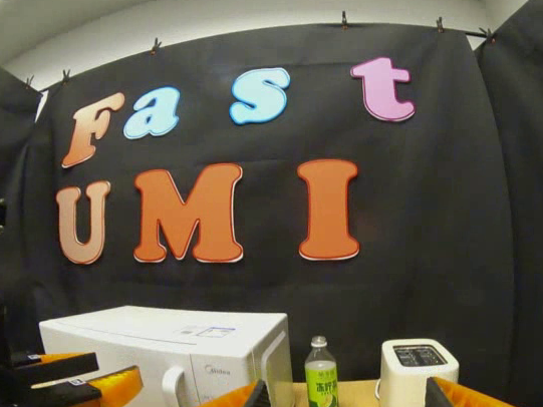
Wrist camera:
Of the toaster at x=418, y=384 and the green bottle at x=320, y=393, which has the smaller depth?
The toaster
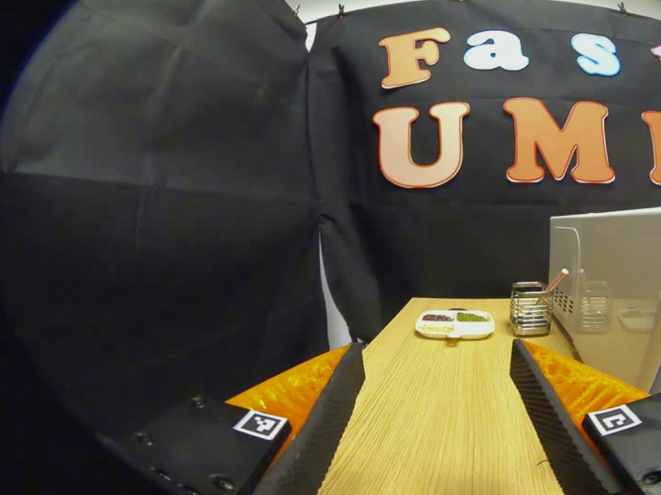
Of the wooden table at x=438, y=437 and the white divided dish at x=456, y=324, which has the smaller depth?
The wooden table
